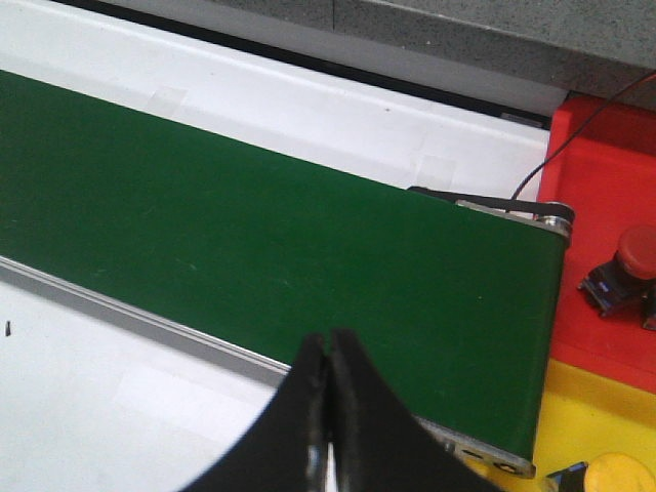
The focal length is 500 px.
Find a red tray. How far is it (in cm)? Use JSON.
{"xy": [605, 174], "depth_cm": 45.1}
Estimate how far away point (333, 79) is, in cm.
51.8
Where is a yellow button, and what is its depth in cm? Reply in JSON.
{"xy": [613, 472], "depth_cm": 26.1}
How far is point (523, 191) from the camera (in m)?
0.439
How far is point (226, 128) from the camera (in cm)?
48.6
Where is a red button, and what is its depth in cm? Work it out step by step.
Pixel: (637, 248)
Edges: (637, 226), (637, 277)
Span in the image = 277 - 226 = 51 px
Physical span ≈ 3.5 cm
Depth = focal length · physical span / span in the image = 500 · 3.5 / 51 = 34.3 cm
